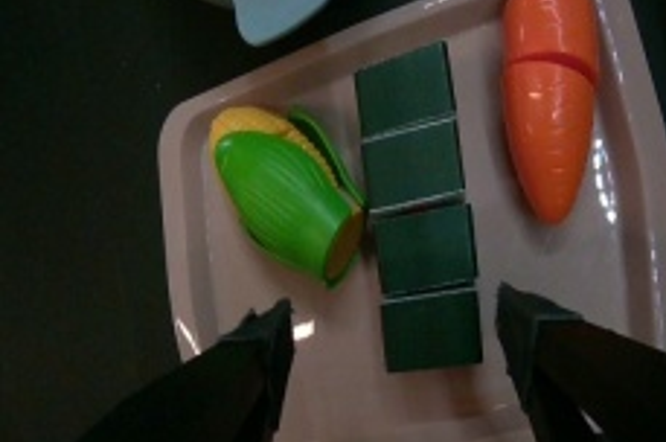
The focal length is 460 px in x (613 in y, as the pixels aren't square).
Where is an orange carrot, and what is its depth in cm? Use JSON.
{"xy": [548, 71], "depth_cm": 16.9}
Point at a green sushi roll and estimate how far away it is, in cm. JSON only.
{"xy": [283, 190], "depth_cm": 18.1}
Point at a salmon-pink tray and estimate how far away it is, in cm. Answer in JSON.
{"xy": [312, 379], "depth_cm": 21.9}
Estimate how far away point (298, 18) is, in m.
0.164
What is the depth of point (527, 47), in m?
0.172
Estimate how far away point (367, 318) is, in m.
0.214
